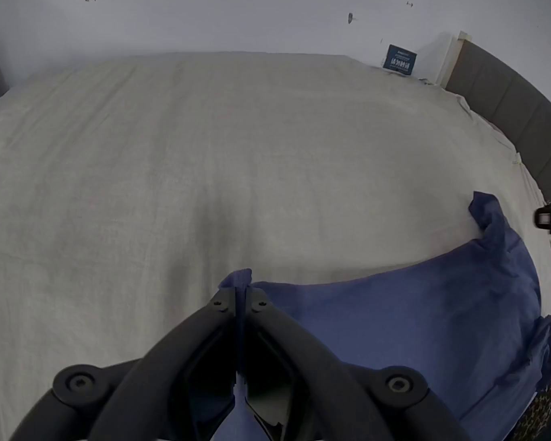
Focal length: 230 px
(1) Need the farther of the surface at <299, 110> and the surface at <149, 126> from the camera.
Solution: The surface at <299, 110>.
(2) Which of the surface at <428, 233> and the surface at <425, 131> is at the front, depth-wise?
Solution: The surface at <428, 233>.
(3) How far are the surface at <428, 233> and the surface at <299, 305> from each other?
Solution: About 8.8 inches.
